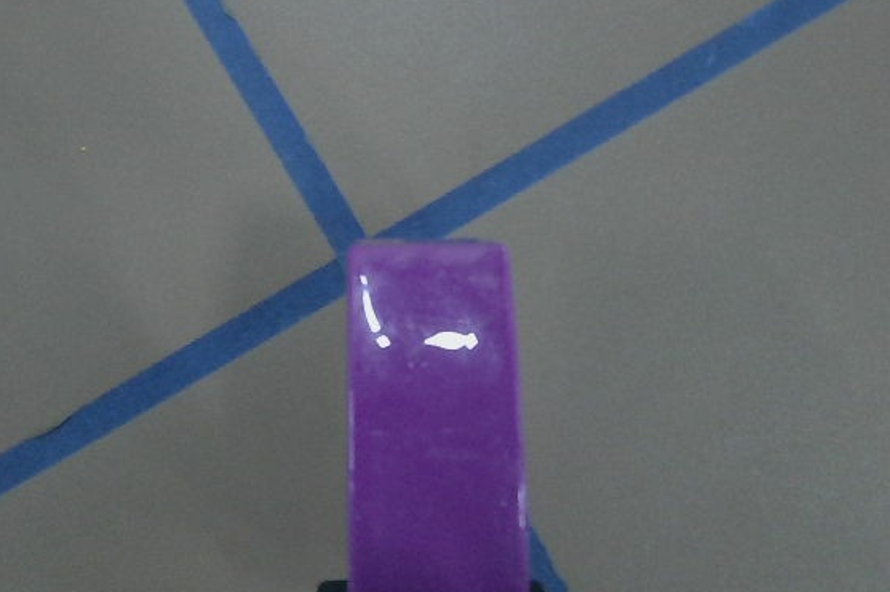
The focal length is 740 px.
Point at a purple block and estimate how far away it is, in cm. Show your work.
Position in the image: (437, 455)
Opposite edges: (350, 423), (517, 421)
Size in the image = √((517 - 350)² + (423 - 421)²) = 167 px
True size ≈ 3.1 cm
Distance = focal length · true size / size in the image = 740 · 3.1 / 167 = 13.7 cm
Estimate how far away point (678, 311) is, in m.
0.196
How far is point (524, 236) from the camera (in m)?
0.200
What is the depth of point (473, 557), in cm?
13.5
